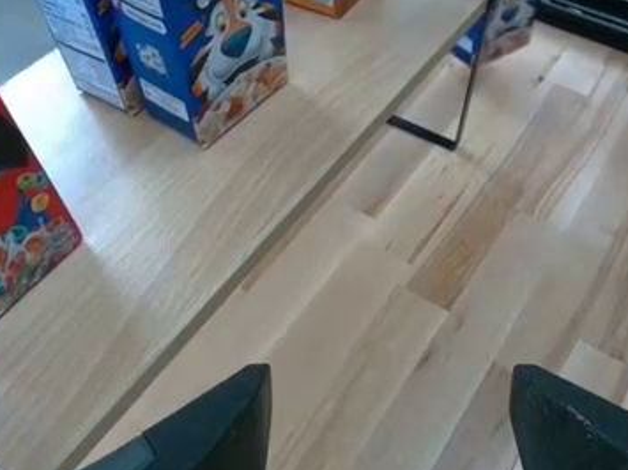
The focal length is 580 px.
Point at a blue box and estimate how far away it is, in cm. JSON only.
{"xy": [199, 15], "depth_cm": 25.1}
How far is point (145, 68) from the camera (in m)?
0.28
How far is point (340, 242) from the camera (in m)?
0.46
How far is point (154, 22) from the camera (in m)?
0.25
